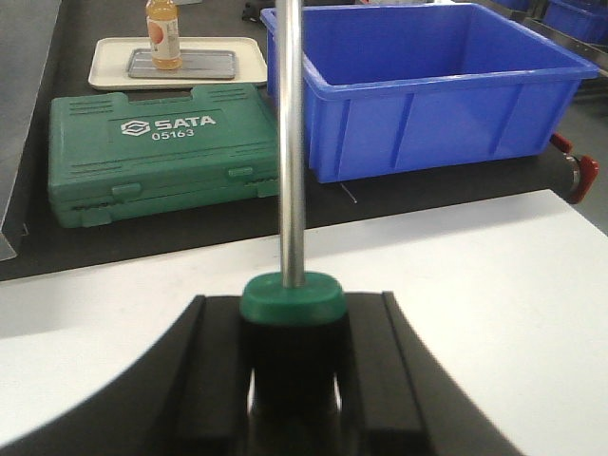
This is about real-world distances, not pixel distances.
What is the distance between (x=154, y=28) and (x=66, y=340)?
688 mm

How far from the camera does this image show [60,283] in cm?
61.8

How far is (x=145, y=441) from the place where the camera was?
64 mm

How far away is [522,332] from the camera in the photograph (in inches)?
23.68

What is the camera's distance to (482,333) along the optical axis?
59.6 centimetres

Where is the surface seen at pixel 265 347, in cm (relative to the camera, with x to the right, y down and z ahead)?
(-0.7, 3.2, 10.9)

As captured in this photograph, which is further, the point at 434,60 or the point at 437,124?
the point at 434,60

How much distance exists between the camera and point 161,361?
0.277 ft

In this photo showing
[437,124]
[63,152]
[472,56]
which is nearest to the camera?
[63,152]

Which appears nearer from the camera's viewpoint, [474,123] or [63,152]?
[63,152]

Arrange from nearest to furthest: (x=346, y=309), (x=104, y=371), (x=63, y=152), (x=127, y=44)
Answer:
(x=346, y=309), (x=104, y=371), (x=63, y=152), (x=127, y=44)

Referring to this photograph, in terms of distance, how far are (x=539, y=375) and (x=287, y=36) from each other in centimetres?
58.2

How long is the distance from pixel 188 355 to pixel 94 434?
0.025m

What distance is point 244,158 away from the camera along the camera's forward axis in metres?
0.673

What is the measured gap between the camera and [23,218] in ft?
1.863

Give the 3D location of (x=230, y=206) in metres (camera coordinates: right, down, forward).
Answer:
(-0.098, 0.000, 0.705)

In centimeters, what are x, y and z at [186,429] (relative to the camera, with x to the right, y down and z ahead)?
(-1.7, 3.4, 7.2)

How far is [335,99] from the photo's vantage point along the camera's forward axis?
64.5 centimetres

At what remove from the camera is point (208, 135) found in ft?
2.336

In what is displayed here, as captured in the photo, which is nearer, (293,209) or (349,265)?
(293,209)

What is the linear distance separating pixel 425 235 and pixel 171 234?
0.386 meters

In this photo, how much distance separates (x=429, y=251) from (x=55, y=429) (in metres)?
0.686

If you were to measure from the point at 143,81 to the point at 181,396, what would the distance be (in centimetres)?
100.7
